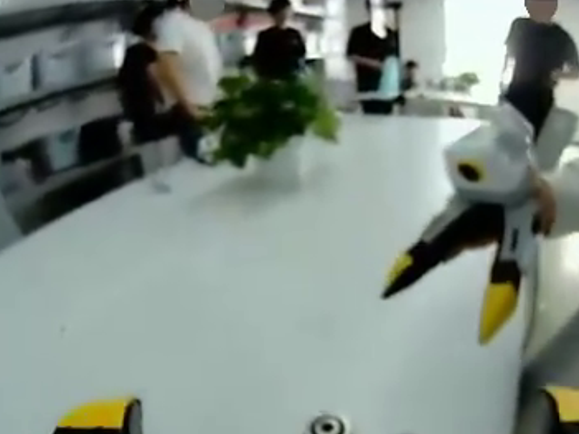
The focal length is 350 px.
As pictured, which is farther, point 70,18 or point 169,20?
point 70,18

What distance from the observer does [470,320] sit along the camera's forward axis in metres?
0.377

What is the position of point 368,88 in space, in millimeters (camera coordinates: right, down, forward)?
(490, -833, 2107)

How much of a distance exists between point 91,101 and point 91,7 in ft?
2.377

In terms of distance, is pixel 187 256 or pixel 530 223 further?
pixel 187 256

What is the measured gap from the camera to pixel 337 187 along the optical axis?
0.861 meters

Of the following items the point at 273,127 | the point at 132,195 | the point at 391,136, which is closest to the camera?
the point at 273,127

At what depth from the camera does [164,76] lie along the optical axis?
1.366m

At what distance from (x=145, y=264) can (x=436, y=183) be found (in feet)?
2.271

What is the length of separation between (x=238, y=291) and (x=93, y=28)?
8.570 ft

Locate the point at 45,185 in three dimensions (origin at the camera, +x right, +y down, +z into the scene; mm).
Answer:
(-1457, -203, 1708)

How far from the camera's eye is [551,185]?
11.30 inches

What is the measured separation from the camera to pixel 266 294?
48.9 cm

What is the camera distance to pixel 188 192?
3.182 ft

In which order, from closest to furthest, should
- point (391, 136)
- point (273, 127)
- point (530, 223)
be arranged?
1. point (530, 223)
2. point (273, 127)
3. point (391, 136)

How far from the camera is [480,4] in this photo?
12.743 ft

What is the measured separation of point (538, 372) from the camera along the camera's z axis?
271 millimetres

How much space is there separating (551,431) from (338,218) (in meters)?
0.631

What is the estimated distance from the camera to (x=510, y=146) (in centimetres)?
24.4

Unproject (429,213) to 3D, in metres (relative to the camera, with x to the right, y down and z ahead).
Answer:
(0.283, -0.009, 0.670)

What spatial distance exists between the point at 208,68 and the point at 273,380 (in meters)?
1.504

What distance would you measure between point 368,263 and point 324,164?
0.581 meters

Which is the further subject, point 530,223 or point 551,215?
point 551,215
